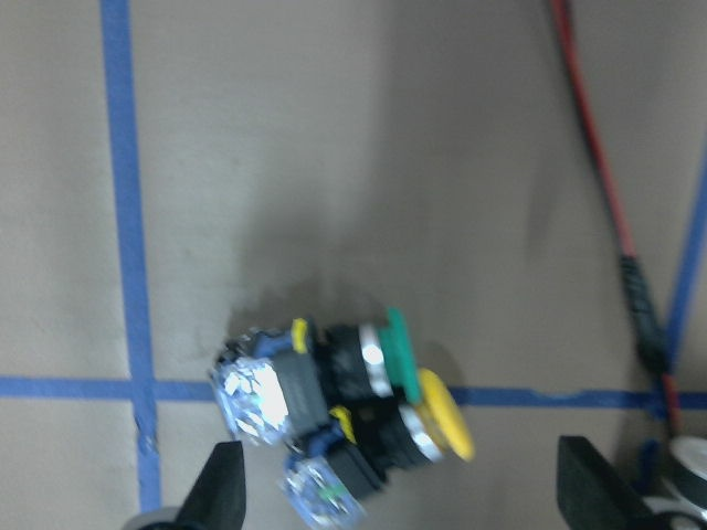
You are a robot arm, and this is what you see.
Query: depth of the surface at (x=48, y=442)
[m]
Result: 0.224m from the camera.
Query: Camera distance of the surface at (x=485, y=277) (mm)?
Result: 221mm or so.
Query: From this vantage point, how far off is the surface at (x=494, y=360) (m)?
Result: Roughly 0.233m from the viewpoint.
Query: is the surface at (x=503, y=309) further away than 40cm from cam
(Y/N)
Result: N.
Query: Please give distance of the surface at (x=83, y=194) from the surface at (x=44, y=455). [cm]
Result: ~12.0cm
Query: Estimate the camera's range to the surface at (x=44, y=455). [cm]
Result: 22.6cm or so.
